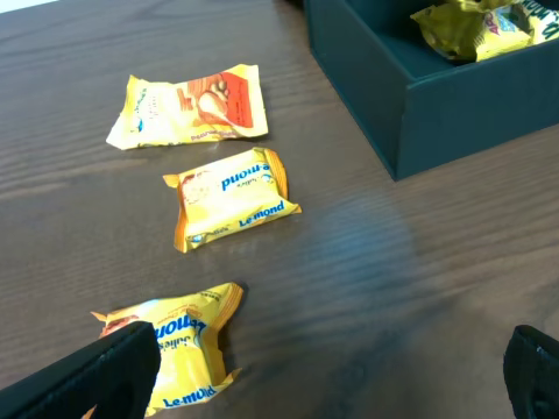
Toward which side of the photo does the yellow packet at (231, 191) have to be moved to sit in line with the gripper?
Right
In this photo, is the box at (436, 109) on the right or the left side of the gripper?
Right
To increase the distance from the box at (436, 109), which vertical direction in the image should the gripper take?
Down
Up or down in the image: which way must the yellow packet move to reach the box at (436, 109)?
Up
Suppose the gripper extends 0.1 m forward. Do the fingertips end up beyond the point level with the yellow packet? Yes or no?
No
